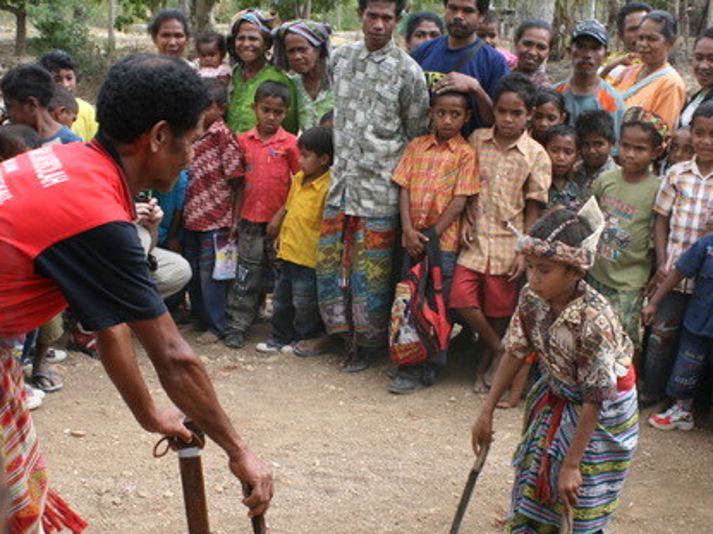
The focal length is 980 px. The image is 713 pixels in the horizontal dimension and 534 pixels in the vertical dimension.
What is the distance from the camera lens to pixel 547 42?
6.17 meters

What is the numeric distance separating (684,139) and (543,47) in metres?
1.09

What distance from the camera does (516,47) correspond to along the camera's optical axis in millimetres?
6188

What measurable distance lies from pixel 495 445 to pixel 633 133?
6.09 feet

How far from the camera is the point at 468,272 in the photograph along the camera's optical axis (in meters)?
5.74

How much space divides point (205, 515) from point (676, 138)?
12.5 feet

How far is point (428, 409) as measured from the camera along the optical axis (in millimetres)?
5562

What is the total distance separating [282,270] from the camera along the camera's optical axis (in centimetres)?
648

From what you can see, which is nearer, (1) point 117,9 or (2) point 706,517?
(2) point 706,517

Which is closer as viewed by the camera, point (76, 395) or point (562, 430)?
point (562, 430)

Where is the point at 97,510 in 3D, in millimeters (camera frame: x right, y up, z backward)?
(-1144, -1076, -4253)

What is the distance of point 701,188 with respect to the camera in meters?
5.16

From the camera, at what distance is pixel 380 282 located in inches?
237

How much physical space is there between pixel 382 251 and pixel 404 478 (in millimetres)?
1697

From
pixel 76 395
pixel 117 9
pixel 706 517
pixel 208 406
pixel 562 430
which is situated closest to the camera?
pixel 208 406

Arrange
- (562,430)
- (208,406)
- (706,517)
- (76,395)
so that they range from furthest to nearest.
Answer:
(76,395) > (706,517) > (562,430) > (208,406)

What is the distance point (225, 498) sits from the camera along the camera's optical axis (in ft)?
14.4

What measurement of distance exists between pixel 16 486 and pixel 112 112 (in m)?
1.12

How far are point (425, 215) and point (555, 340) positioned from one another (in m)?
2.29

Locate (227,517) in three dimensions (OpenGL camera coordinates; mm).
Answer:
(-563, -1095, -4236)

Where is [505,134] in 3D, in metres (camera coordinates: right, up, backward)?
(0.84, 0.75, -5.58)

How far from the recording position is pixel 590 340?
11.2 ft

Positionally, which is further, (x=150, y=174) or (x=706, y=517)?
(x=706, y=517)
